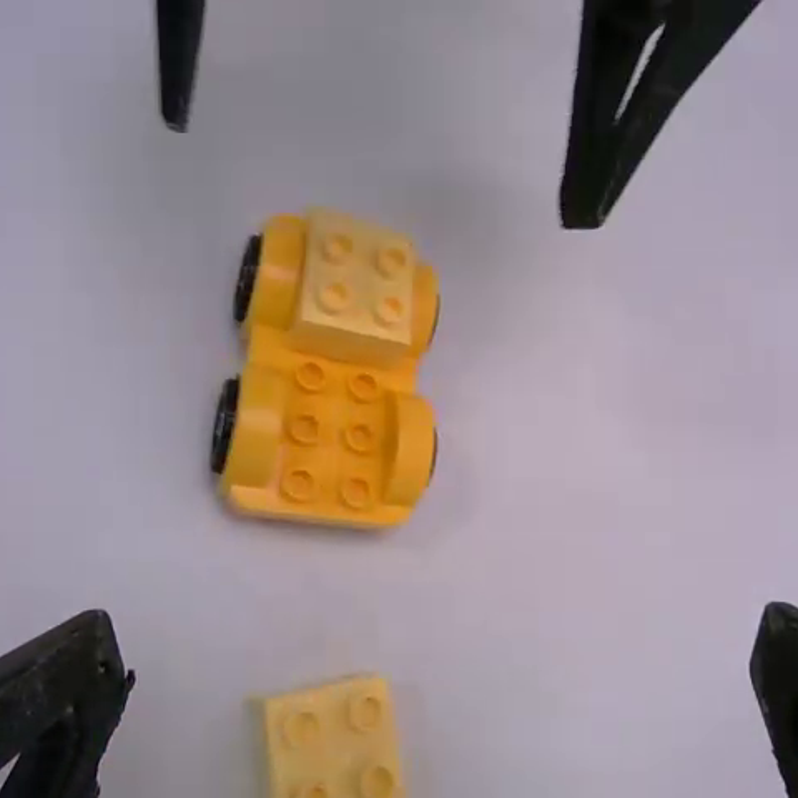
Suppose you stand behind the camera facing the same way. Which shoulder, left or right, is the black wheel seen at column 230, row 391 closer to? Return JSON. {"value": "left"}
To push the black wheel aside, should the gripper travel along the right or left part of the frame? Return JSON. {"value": "left"}
